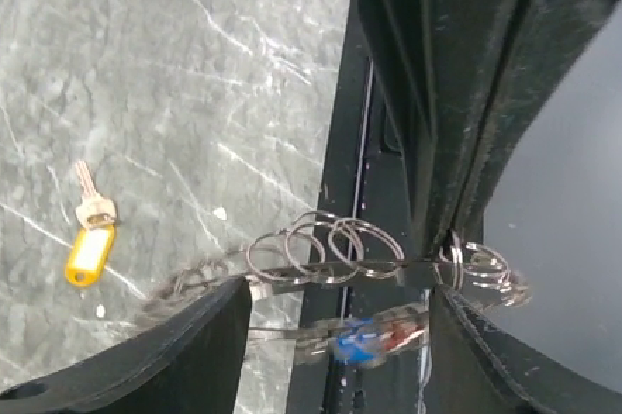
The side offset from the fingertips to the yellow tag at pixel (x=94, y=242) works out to 176 mm left.
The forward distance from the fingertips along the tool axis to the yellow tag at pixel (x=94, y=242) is 146 mm.
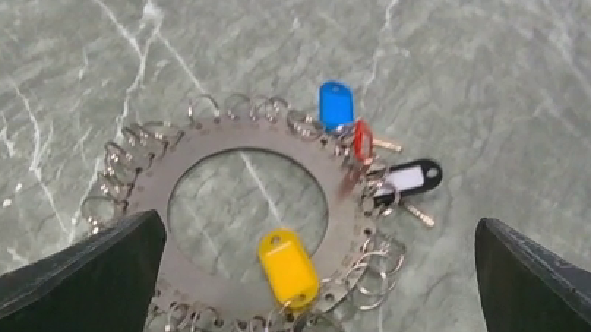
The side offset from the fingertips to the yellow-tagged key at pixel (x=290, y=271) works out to 19 mm left.
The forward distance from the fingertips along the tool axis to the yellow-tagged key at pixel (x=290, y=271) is 57 mm.
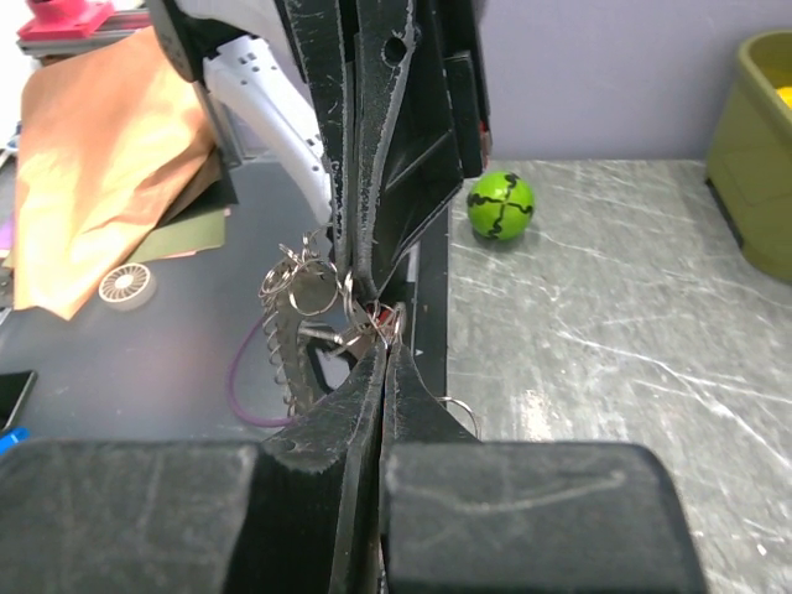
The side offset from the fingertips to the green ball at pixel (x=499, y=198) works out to 111 mm right.
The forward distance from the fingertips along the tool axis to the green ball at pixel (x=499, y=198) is 364 mm.
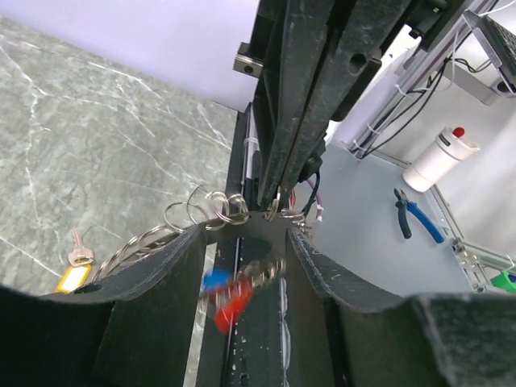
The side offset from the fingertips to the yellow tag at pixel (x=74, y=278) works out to 191 mm left.
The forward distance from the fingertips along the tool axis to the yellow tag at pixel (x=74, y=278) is 62 mm.
